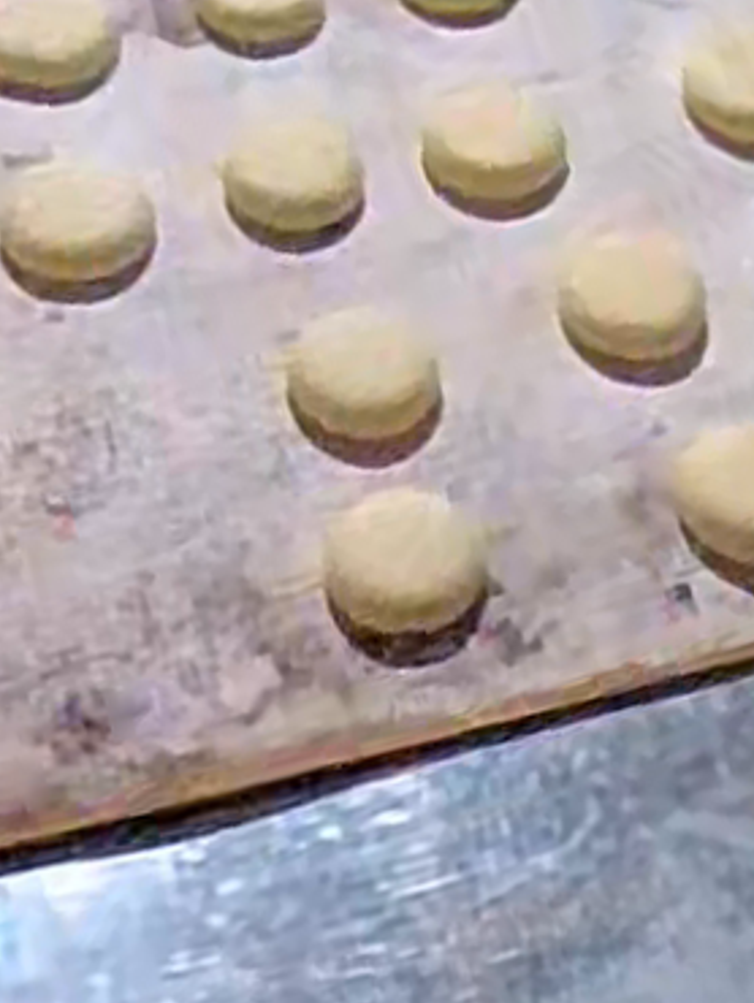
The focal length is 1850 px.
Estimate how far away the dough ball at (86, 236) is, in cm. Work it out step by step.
Endpoints: (0, 227), (157, 227)
Physical size ≈ 6.1 cm
Size in the image = 157 - 0 = 157 px
Distance = focal length × physical size / size in the image = 1850 × 6.1 / 157 = 71.9 cm
